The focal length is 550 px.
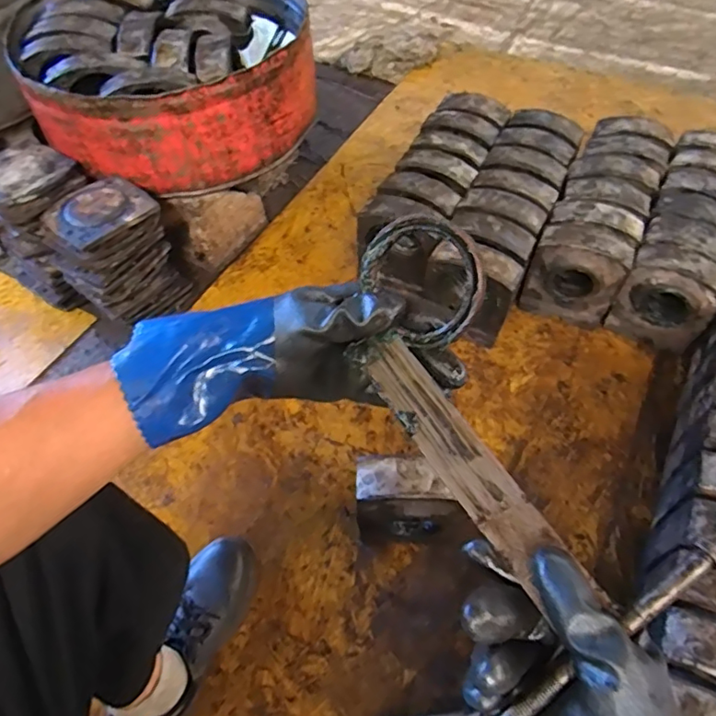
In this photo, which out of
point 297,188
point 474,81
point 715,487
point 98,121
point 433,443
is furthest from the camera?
point 474,81

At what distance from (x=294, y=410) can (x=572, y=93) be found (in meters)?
1.28

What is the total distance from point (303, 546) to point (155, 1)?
3.658ft

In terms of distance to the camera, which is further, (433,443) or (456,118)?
(456,118)

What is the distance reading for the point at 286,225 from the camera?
127.6cm

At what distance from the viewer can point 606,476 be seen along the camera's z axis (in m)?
0.93

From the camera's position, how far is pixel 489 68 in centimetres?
168.2

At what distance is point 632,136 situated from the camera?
116.1 cm

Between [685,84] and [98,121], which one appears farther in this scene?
[685,84]

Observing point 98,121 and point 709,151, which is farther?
point 709,151

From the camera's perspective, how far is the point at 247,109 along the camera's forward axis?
3.202ft

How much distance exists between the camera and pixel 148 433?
0.39m

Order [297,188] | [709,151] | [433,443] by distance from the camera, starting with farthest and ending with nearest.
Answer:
[297,188], [709,151], [433,443]

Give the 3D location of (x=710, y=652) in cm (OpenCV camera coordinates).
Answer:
(39.2, 32.8, 61.3)

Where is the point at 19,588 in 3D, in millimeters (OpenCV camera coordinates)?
(-246, 167, 401)

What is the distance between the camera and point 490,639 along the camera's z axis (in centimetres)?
28.7

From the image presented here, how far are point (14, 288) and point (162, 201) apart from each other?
406 mm

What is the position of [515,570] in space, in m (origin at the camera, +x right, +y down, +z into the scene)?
(0.092, 0.124, 0.323)

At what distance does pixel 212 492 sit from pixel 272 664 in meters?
0.28

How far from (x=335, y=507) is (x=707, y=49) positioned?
1.82 metres

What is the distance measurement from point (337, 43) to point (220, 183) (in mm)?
989

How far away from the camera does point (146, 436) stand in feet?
1.28

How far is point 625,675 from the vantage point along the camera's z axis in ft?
0.88
